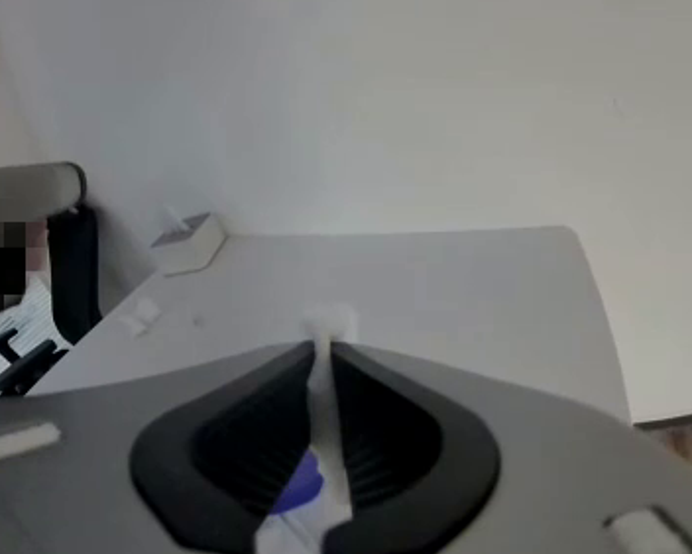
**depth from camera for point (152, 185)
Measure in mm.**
618 millimetres

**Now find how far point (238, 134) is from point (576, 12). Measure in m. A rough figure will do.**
0.51 metres

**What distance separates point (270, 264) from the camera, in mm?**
509 millimetres

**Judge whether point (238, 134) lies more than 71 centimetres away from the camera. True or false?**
false

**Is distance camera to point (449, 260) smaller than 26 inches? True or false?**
true

